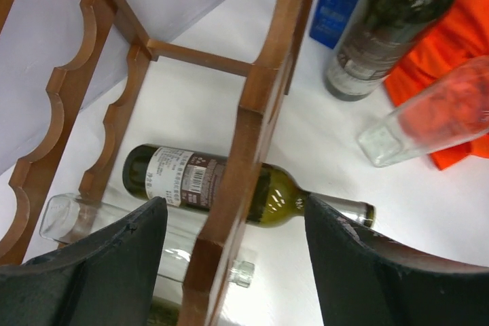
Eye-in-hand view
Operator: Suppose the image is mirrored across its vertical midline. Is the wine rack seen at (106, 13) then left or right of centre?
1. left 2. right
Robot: 2.
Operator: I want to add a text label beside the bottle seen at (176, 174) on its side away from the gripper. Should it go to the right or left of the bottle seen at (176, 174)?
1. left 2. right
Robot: 1.
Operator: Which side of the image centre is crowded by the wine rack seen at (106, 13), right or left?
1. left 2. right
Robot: 1.
